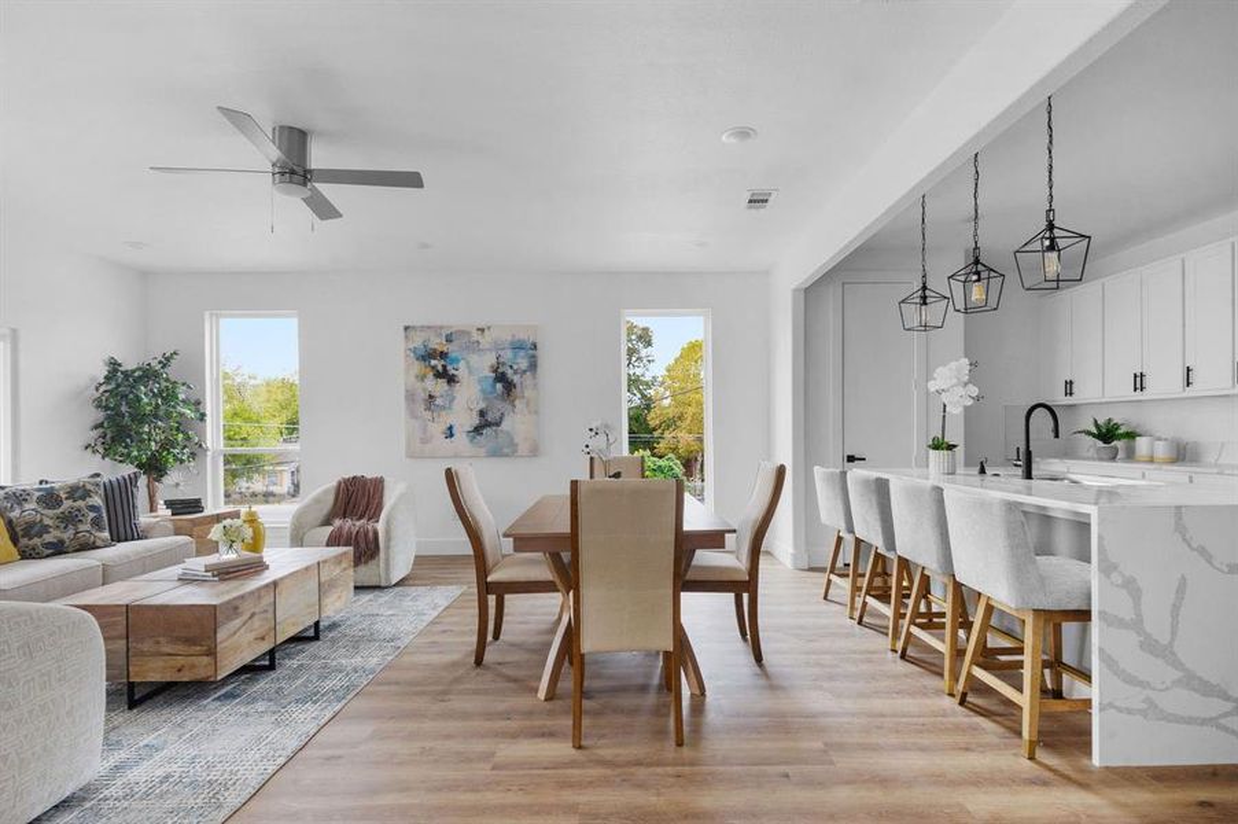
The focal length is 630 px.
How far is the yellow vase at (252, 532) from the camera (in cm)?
337.7
